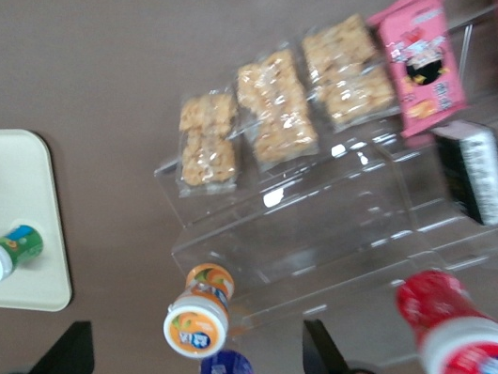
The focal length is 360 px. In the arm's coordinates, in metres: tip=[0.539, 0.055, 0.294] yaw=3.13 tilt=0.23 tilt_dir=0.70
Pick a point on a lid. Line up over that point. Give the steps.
Lid: at (471, 353)
Where the gripper would land: (259, 177)
Gap right in the image ~ 0.145 m
Gap up in the image ~ -0.057 m
Image right, in the arm's axes = (cos(yaw), sin(yaw)) = (cos(3.13), sin(3.13)) = (-1.000, 0.012)
Image up, in the arm's axes = (-sin(yaw), cos(yaw)) = (-0.012, -1.000)
Move = gap right * image right + gap up * image up = 0.145 * (-1.000, 0.012) + (-0.057) * (-0.012, -1.000) = (-0.144, 0.059) m
Target = tip + move = (0.539, 0.055) + (-0.144, 0.059) = (0.395, 0.114) m
Length of the move = sqrt((-0.144)**2 + 0.059**2) = 0.156 m
Lined up already (within 0.02 m)? 0.156 >= 0.02, so no
